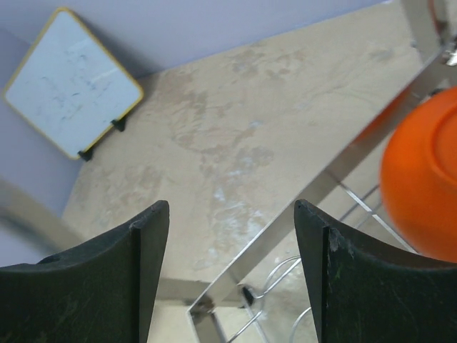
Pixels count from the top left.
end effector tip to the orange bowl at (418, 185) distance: 94 mm.
